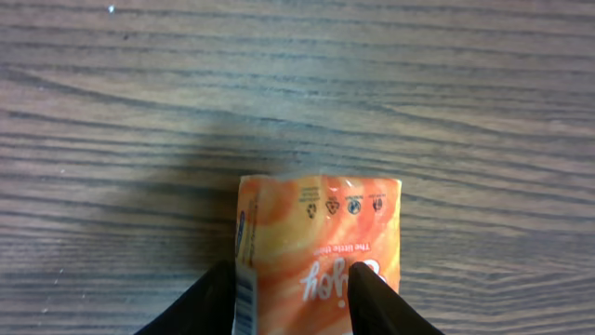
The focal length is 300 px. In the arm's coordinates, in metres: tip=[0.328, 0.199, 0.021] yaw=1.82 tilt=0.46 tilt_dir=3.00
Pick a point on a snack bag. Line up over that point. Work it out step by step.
Snack bag: at (319, 220)
Going straight down, the gripper lands at: (294, 277)
Error right in the image ≈ 0.006 m
Error up in the image ≈ 0.019 m
Image right, in the arm's axes = (cos(yaw), sin(yaw)) = (cos(1.82), sin(1.82)) = (-0.247, 0.969)
Image up, in the arm's axes = (-sin(yaw), cos(yaw)) = (-0.969, -0.247)
Move = error right × image right + error up × image up = 0.006 × (-0.247, 0.969) + 0.019 × (-0.969, -0.247) = (-0.020, 0.001) m
Target = tip + move = (0.328, 0.199) + (-0.020, 0.001) = (0.308, 0.200) m
Distance to move = √((-0.020)² + 0.001²) = 0.02002 m
Lined up before moving (within 0.02 m)? 0.02002 ≥ 0.02, so no
